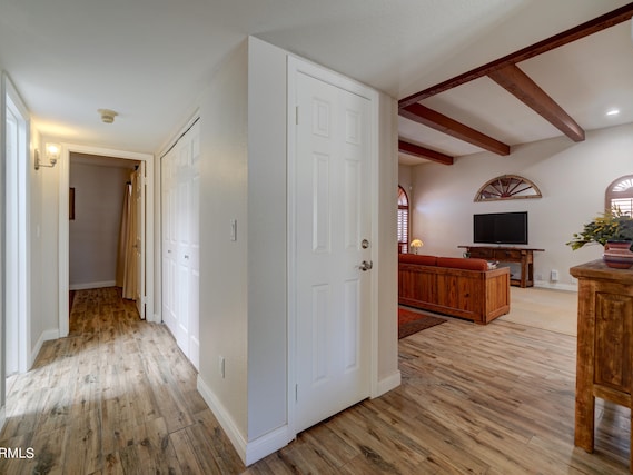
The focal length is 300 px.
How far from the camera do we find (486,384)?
2.29m

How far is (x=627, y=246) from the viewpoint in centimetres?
163

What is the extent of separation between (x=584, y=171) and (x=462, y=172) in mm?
2195

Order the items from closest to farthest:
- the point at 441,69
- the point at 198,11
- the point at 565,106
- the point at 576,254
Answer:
the point at 198,11 → the point at 441,69 → the point at 565,106 → the point at 576,254

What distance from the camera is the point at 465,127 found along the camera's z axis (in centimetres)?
496

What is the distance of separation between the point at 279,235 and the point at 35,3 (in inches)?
57.4

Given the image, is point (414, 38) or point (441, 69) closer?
point (414, 38)

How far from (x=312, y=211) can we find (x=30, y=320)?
2.71 meters

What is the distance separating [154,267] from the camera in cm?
373

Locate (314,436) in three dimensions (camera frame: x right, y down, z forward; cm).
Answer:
(-1, 114, 172)

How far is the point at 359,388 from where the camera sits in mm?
2057

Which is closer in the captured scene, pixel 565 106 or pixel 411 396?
pixel 411 396

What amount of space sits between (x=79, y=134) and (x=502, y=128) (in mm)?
6030

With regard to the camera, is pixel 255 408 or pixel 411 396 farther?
pixel 411 396

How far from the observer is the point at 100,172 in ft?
18.6

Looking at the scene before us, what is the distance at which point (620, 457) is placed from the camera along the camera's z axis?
157cm

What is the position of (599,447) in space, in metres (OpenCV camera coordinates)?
(1.51, 1.13, 1.65)

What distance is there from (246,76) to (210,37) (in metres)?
0.25

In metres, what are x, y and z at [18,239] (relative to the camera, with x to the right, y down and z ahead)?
(-2.46, 0.02, 2.44)

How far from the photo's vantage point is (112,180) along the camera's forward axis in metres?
5.80

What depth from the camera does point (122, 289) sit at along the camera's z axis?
5.25 metres

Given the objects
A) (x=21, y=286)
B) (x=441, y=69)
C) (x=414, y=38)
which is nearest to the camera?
(x=414, y=38)

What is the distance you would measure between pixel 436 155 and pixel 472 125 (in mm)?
1862
